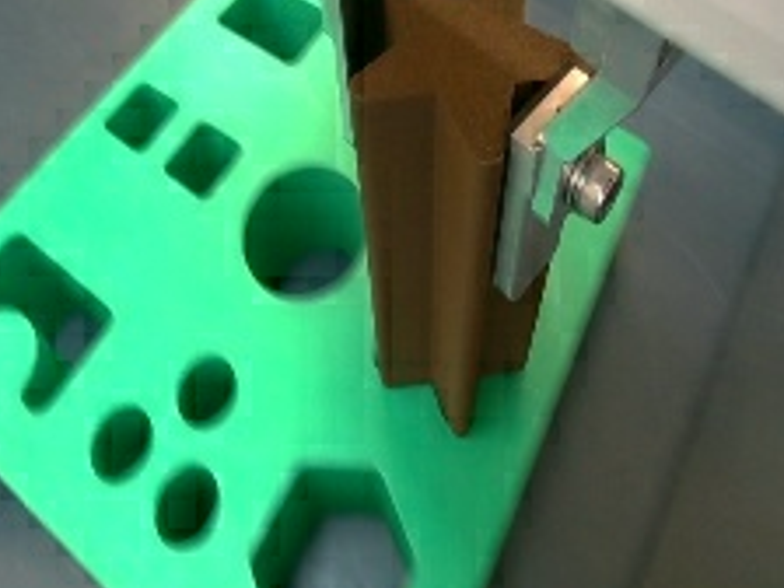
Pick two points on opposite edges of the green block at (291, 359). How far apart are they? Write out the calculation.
True span ~ 23.0 cm
Edge pixels: (8, 207), (523, 484)
Apparent span = sqrt((523 - 8)**2 + (484 - 207)**2) = 585 px
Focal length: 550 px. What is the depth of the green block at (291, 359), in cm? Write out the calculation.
Distance = focal length * true span / apparent span = 550 * 23.0 / 585 = 21.6 cm
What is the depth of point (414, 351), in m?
0.178
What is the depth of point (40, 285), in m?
0.249
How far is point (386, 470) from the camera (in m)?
0.189
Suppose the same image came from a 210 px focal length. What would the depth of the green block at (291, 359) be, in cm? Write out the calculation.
Distance = focal length * true span / apparent span = 210 * 23.0 / 585 = 8.3 cm
